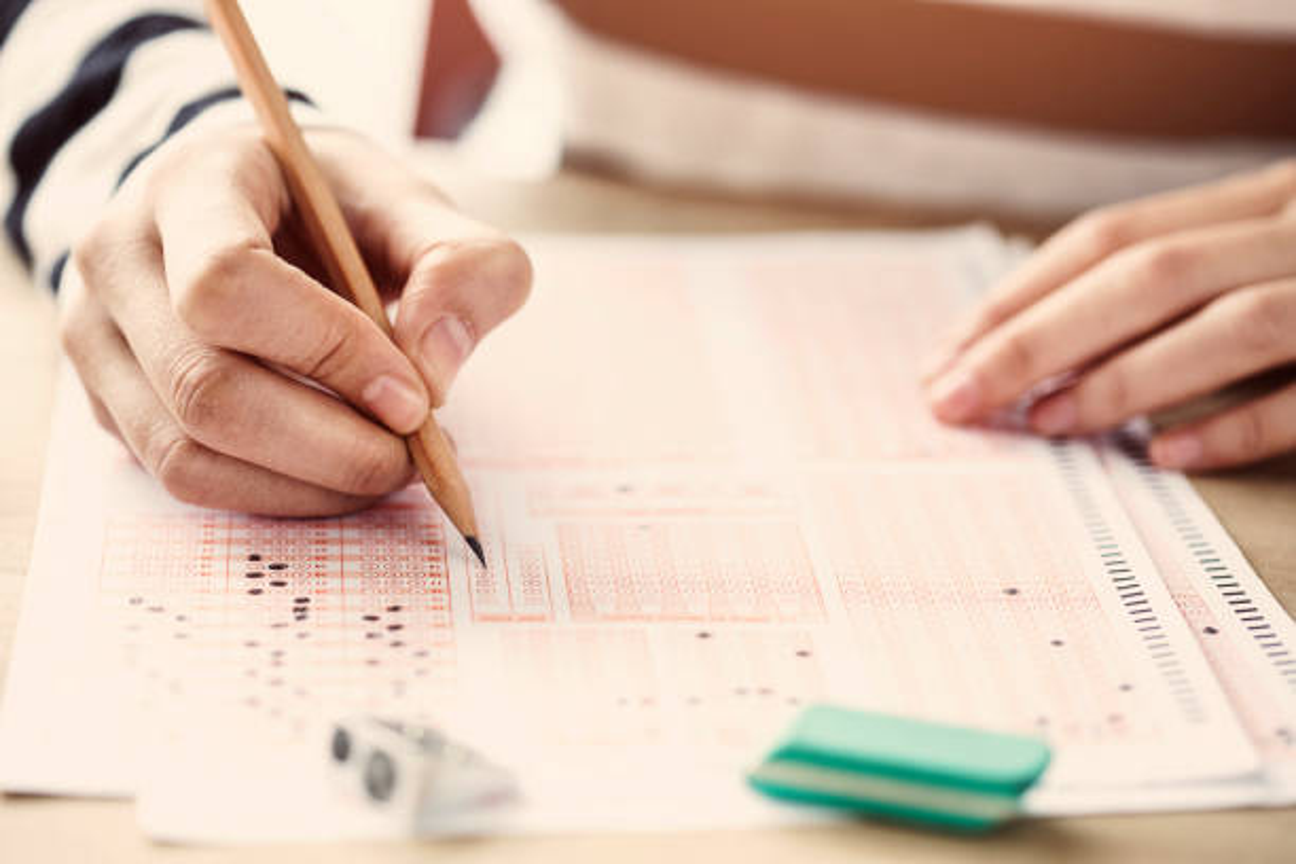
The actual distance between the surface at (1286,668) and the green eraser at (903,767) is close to 3.3 inches.
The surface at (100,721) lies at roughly 13.2 inches from the camera.
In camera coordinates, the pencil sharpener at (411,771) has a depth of 12.6 inches.
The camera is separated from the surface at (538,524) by 15.4 inches.
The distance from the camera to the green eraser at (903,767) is 12.7 inches.
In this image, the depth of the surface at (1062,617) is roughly 14.8 inches.
